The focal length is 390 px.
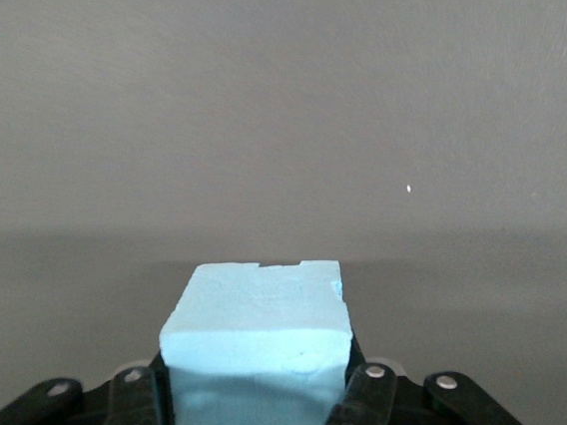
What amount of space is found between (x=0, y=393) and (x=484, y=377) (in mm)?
321

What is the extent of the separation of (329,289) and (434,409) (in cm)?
5.0

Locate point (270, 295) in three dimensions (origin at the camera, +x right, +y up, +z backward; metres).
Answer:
(-0.005, -0.029, -0.136)

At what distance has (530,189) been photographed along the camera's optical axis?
224 mm

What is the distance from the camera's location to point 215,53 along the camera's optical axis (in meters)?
0.218

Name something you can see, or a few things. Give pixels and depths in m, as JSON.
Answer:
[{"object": "blue block", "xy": [258, 340], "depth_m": 0.115}]

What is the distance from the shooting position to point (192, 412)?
4.85 inches

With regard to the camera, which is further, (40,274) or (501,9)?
(40,274)

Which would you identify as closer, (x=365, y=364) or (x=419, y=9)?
(x=365, y=364)

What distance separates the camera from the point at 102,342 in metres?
0.253

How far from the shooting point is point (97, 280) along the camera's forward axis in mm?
245

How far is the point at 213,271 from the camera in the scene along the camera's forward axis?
0.154 m

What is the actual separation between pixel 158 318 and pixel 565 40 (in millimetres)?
290

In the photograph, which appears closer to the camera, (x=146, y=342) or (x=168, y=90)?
(x=168, y=90)

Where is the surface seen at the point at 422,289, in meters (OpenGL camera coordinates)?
(0.086, -0.048, -0.238)

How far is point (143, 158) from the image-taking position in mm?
230

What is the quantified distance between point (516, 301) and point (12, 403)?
254 mm

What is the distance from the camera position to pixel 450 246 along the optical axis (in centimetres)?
23.2
